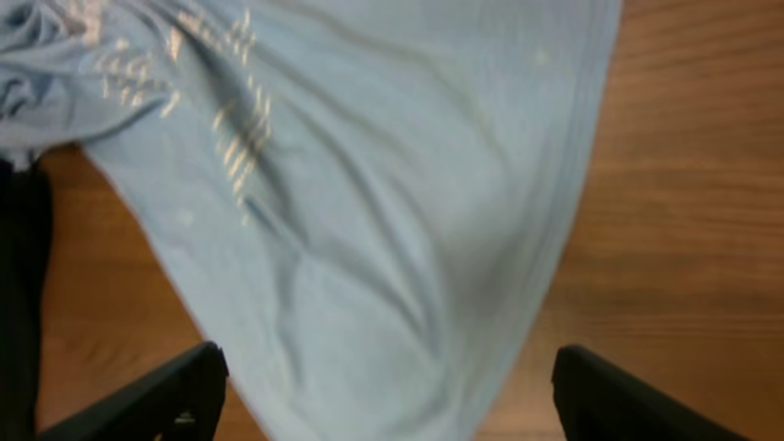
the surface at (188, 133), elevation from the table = 0.000 meters
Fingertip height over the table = 0.179 meters
